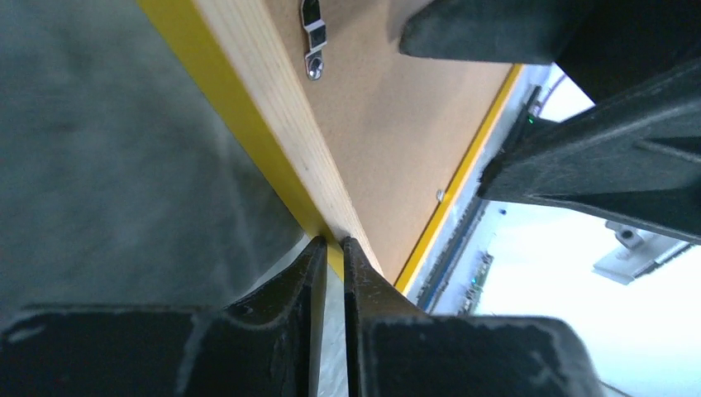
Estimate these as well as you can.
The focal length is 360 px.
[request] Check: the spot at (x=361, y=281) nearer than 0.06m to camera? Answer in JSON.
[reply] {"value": false}
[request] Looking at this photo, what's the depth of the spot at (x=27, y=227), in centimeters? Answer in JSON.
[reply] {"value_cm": 6.9}
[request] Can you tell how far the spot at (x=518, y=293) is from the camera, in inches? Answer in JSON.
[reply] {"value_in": 73.9}
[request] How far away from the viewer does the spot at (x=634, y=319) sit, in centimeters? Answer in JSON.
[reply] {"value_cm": 159.1}
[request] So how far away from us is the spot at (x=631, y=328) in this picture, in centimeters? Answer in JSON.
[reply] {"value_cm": 161.8}
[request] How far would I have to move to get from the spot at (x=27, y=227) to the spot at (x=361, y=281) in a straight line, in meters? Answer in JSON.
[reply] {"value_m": 0.073}
